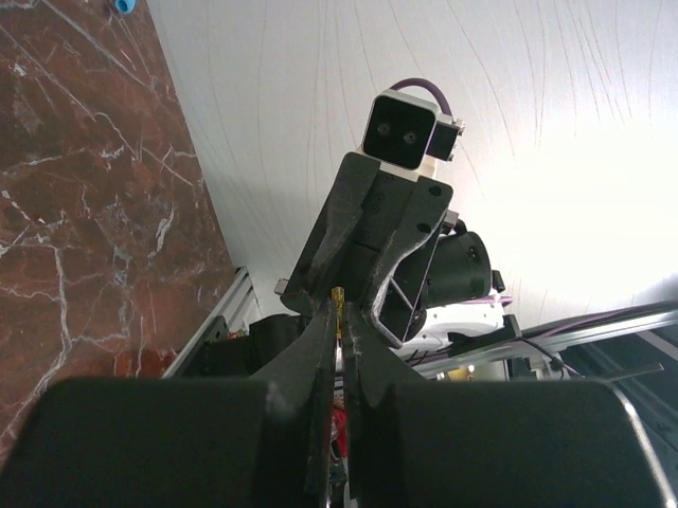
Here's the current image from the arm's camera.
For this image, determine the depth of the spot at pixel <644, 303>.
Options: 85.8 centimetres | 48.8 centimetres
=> 85.8 centimetres
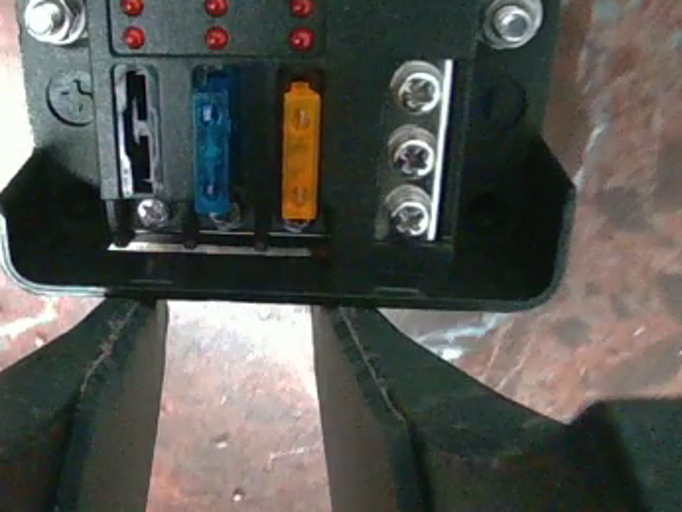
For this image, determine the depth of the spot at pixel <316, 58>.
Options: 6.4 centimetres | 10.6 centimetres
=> 10.6 centimetres
